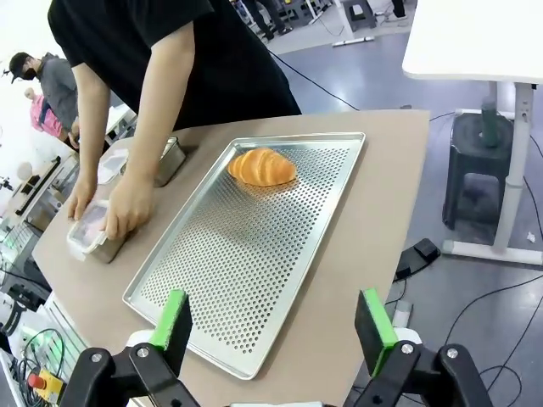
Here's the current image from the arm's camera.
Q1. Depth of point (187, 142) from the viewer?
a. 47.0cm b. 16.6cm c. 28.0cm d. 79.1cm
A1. d. 79.1cm

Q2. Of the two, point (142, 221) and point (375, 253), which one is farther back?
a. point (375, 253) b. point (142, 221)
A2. b. point (142, 221)

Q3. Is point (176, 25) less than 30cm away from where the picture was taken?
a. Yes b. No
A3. b. No

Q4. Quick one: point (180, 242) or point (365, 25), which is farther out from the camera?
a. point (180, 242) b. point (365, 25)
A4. b. point (365, 25)

